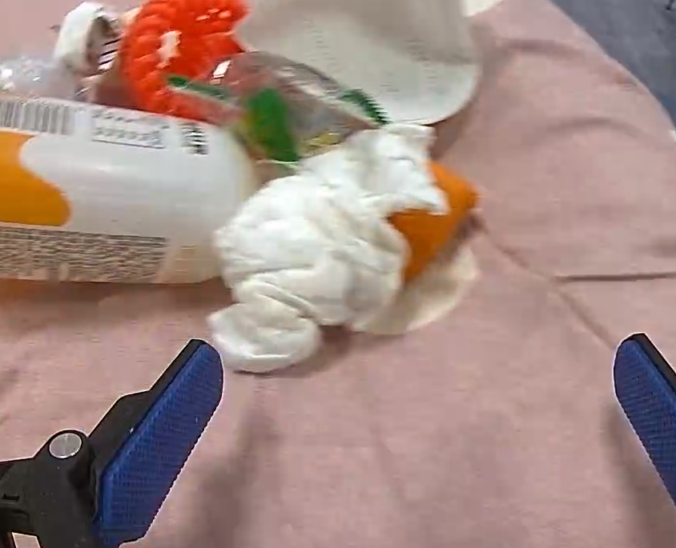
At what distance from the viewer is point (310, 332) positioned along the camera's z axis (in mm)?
148

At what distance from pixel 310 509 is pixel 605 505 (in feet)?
0.258

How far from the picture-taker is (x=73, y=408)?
136 mm

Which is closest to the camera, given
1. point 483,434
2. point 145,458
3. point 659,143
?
point 145,458

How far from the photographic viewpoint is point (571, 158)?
0.189 metres

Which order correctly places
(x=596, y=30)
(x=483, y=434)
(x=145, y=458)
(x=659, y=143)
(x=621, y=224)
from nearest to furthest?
1. (x=145, y=458)
2. (x=483, y=434)
3. (x=621, y=224)
4. (x=659, y=143)
5. (x=596, y=30)

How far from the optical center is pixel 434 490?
0.398 ft

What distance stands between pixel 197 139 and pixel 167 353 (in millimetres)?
73

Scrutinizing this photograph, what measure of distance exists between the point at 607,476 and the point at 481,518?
0.122 ft

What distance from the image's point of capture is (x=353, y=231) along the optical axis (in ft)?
0.482

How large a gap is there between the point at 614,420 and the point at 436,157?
0.144 m

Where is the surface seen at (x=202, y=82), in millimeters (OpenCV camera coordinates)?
(-53, -69, 169)

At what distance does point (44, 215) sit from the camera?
12.7 cm

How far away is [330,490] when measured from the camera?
0.124 metres

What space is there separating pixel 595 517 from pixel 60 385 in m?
0.162

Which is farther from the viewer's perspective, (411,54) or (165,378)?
(411,54)

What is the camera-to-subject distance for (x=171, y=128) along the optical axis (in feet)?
0.530

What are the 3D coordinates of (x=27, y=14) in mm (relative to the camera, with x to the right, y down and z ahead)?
(-227, -165, 258)

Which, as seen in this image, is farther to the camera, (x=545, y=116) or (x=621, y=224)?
(x=545, y=116)

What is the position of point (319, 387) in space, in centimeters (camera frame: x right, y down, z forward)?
(-0.7, 3.6, 15.2)

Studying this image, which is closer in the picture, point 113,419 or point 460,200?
point 113,419

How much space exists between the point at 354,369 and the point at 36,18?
1.000 ft

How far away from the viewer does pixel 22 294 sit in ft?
0.511
